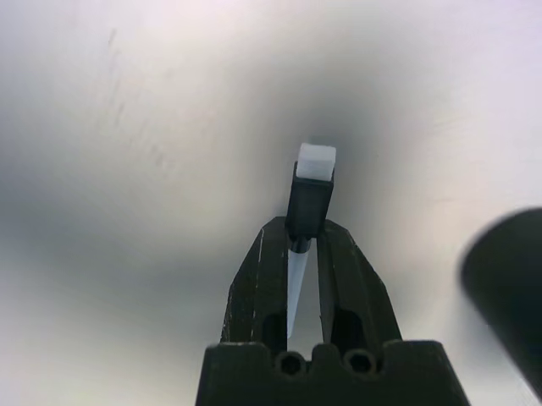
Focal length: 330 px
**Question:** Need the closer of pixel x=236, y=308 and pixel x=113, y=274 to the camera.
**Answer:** pixel x=236, y=308

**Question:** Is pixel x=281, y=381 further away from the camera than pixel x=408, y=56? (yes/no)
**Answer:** no

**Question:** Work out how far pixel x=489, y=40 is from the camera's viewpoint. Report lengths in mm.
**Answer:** 111 millimeters

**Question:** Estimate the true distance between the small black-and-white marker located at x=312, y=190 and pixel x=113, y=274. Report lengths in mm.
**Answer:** 100 millimeters

